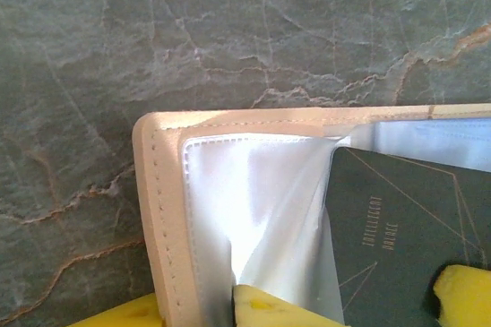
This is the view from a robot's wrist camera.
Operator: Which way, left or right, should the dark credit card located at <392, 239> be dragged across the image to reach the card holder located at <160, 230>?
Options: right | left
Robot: left
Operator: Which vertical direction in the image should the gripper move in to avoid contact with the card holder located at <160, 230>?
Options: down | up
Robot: down
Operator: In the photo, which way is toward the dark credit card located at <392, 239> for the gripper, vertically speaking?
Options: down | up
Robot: up
